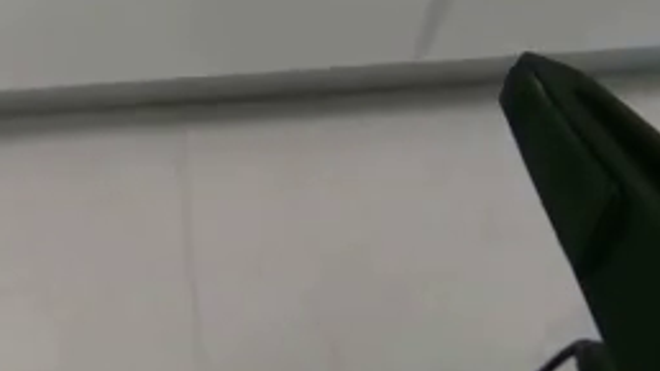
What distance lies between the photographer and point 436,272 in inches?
31.76

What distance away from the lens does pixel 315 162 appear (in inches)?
33.46

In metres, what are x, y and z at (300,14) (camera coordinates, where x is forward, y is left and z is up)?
(0.705, 0.026, 0.142)

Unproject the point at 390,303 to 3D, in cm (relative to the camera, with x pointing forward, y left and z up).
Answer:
(78.3, -4.8, -10.3)

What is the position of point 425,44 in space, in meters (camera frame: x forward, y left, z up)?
(0.773, -0.079, 0.124)

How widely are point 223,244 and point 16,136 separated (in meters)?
0.240

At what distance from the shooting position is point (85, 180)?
797 mm

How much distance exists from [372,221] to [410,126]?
122 mm

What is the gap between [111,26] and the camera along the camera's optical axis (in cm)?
66.9

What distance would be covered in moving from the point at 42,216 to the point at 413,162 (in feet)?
1.200

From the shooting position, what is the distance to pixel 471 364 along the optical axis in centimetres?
76.5

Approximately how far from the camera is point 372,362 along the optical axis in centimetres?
75.0

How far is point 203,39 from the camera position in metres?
0.707

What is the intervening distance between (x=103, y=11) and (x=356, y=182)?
310mm

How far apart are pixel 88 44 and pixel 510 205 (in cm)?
42.7

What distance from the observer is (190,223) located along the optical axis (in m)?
0.792

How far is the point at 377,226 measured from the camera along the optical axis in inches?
32.39

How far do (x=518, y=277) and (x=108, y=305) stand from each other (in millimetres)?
367
